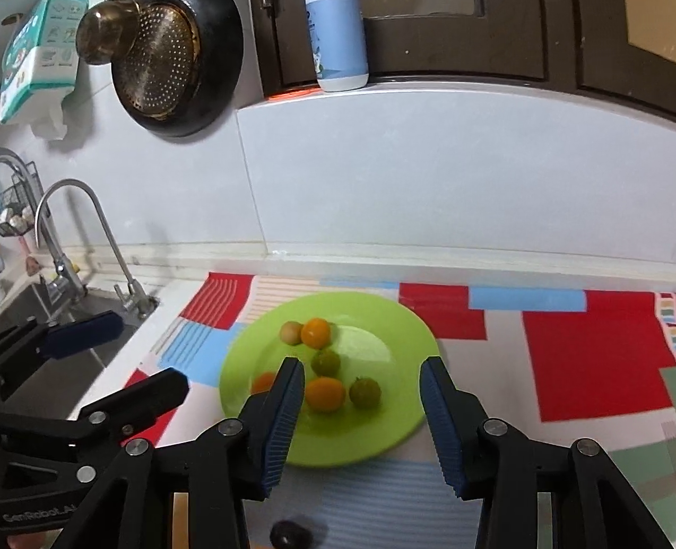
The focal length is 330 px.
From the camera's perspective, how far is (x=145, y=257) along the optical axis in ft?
1.733

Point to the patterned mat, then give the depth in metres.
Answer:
(596, 353), 0.267 metres

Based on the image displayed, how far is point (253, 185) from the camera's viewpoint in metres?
0.400

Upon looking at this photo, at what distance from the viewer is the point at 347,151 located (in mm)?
342

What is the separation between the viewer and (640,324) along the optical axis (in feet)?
0.895

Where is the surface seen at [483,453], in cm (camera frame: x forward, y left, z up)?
(6.8, -3.6, -4.5)

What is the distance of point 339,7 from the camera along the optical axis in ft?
0.832

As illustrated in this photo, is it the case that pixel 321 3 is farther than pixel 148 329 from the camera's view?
No

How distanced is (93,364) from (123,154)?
33.2cm

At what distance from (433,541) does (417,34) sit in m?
0.491

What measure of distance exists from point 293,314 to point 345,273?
8.7cm

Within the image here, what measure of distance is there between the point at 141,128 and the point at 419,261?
44.2 centimetres

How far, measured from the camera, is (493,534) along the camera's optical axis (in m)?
0.040

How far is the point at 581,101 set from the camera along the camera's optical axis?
0.245m

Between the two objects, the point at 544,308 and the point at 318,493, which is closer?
the point at 318,493

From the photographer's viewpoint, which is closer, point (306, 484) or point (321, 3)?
point (306, 484)

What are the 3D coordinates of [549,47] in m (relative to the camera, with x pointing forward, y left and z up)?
(0.252, -0.240, 0.269)

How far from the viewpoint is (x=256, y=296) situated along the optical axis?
434mm
